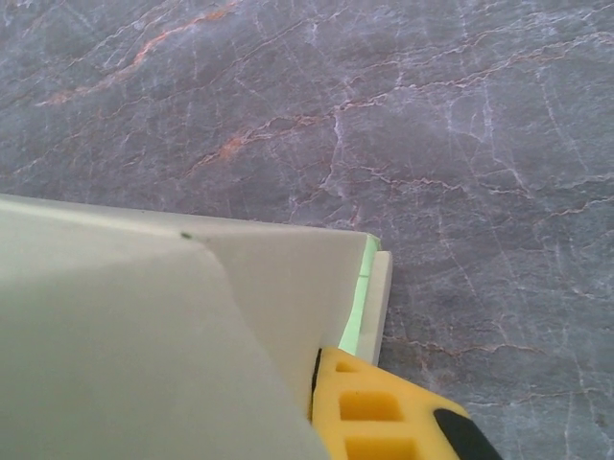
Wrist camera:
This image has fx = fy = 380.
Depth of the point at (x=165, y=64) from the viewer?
0.246 metres from the camera.
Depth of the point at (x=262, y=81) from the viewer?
0.215 metres from the camera.
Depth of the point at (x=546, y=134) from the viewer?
0.157 metres from the camera.
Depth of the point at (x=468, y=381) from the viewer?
0.144 metres from the camera.
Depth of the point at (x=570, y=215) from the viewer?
0.146 metres from the camera.
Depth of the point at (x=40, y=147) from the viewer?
0.269 metres from the camera.
